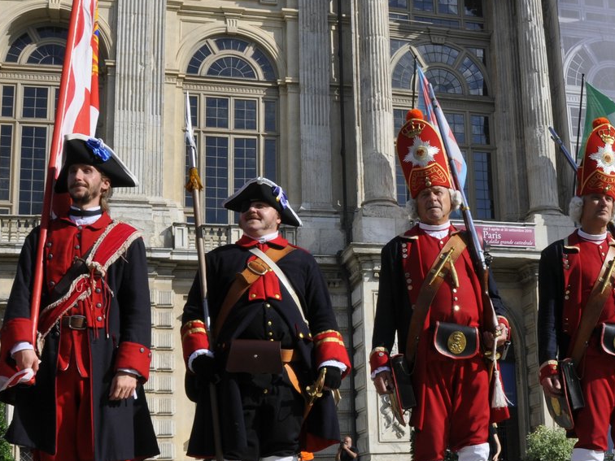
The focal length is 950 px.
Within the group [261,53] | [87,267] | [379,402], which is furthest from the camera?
[261,53]

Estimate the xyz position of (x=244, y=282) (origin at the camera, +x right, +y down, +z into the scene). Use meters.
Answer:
(-0.35, 0.30, 5.46)

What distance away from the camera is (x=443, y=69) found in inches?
1001

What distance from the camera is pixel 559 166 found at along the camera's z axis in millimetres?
23511

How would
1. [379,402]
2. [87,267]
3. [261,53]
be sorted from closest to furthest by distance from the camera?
1. [87,267]
2. [379,402]
3. [261,53]

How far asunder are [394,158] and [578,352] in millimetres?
17403

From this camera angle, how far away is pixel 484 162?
2503 cm

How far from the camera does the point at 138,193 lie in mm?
22382

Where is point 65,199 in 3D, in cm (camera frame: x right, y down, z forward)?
(-132, -16, 549)

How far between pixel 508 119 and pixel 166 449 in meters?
12.0

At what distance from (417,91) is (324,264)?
33.0ft

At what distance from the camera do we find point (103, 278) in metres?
5.27

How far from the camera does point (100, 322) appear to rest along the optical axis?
5.19 metres

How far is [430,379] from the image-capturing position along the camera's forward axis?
17.9 feet

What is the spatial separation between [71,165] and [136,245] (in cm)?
55

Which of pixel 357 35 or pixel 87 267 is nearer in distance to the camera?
pixel 87 267

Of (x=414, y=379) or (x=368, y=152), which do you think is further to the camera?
(x=368, y=152)

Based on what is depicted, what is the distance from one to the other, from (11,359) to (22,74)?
1990 cm

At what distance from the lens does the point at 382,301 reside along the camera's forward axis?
583 centimetres

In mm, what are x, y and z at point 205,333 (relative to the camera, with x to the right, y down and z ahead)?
(-559, 576, 5336)

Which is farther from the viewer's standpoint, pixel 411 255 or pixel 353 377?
pixel 353 377

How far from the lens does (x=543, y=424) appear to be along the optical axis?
21.2 meters

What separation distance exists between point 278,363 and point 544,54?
20.6 metres
